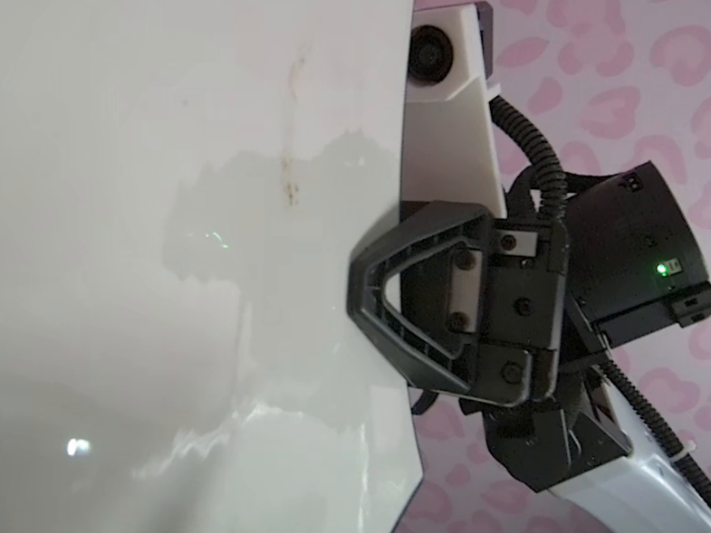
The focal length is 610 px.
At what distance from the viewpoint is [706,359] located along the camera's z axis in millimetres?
807

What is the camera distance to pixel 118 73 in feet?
0.229

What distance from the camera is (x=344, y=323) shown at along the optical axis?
0.587 ft

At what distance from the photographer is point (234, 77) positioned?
3.80 inches

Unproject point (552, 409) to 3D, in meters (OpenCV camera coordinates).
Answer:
(0.094, 0.068, 0.333)

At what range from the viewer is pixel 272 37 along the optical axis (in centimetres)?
10.7

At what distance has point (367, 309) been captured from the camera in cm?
17.7

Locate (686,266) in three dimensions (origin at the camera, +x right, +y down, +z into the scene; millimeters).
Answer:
(142, 0, 304)

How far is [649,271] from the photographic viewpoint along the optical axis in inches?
12.05

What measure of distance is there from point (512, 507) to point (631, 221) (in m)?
0.680

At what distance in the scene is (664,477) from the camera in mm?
380

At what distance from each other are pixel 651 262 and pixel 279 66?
0.243 metres

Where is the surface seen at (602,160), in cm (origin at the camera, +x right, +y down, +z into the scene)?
(26.4, -11.1, 74.4)

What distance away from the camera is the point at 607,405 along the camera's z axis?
0.364 meters
